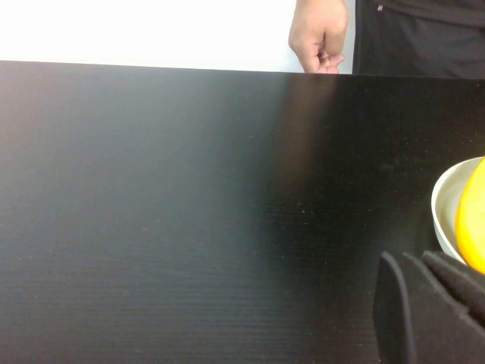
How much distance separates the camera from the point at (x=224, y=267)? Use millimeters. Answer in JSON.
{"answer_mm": 335}
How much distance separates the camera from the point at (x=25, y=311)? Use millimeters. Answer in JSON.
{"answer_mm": 321}
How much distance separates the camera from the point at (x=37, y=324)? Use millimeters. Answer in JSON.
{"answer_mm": 312}
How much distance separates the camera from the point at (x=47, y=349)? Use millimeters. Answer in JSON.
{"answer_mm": 298}
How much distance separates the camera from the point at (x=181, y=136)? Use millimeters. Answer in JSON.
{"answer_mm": 471}
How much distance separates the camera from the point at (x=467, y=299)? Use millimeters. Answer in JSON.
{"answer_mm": 84}
